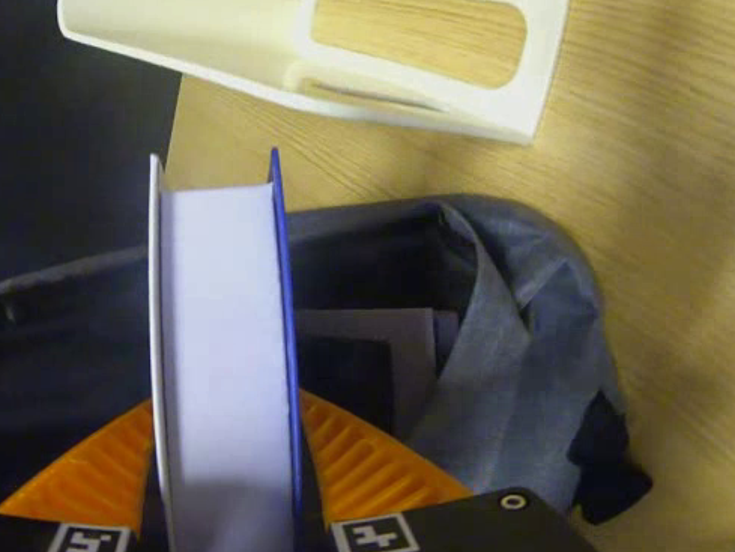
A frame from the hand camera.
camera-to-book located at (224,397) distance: 9.9 centimetres
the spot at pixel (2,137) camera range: 39.9 centimetres
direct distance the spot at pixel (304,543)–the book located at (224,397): 4.1 centimetres
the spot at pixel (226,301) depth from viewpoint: 10.4 centimetres
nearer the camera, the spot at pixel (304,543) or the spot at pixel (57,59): The spot at pixel (304,543)
